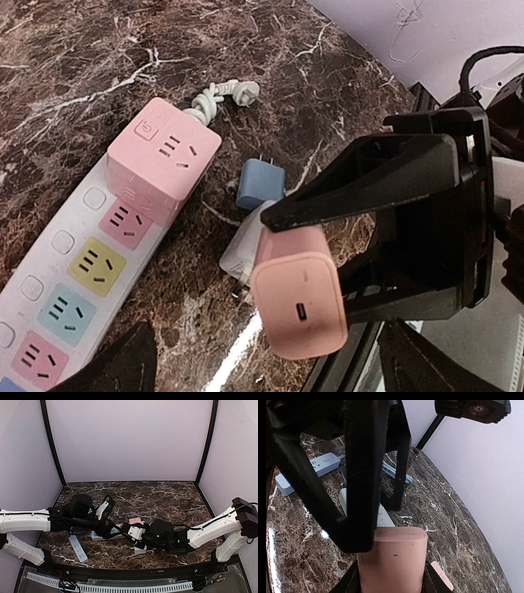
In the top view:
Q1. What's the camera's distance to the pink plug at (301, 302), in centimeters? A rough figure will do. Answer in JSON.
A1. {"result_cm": 9}

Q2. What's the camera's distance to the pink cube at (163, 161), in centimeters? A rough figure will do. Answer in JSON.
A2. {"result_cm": 19}

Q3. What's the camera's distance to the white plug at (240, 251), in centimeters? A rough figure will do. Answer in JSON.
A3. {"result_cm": 22}

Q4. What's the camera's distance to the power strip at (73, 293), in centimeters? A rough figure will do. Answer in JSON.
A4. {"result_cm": 18}

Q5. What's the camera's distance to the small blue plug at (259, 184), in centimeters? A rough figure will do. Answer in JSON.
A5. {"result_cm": 29}

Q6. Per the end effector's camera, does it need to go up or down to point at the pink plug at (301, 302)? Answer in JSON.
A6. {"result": "up"}

